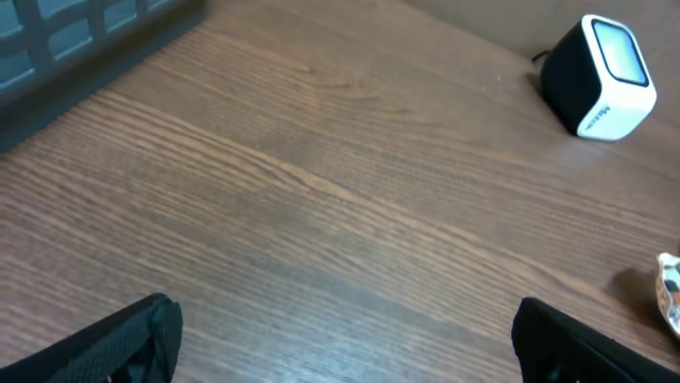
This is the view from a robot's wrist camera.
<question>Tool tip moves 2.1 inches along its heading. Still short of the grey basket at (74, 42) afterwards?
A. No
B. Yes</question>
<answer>B</answer>
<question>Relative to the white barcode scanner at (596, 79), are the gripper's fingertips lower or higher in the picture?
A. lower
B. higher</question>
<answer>A</answer>
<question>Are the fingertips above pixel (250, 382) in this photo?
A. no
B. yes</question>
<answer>B</answer>
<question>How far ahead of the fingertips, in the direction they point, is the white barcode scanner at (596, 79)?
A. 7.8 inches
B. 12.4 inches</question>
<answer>B</answer>
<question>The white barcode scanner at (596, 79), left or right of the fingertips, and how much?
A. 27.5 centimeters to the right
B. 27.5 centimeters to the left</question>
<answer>A</answer>
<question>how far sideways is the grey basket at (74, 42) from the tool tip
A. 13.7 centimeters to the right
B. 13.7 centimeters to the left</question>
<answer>B</answer>
